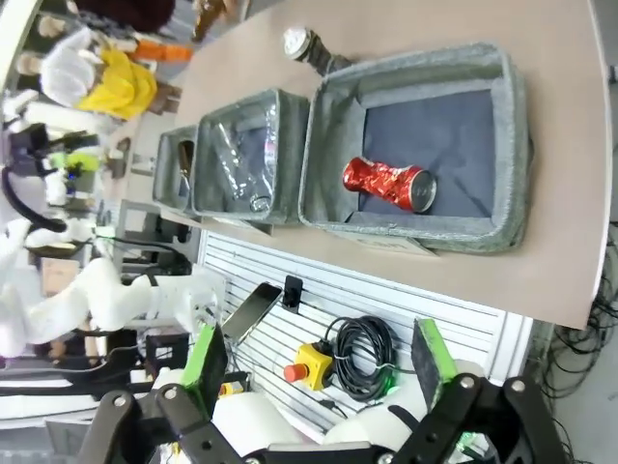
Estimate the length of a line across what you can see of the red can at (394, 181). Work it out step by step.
Real size ≈ 12.1 cm
Edges: (346, 166), (434, 195)
Size in the image = sqrt((434 - 346)^2 + (195 - 166)^2) = 93 px
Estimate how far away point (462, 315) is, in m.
0.524
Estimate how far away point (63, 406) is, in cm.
258.9
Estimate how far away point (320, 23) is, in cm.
60.8
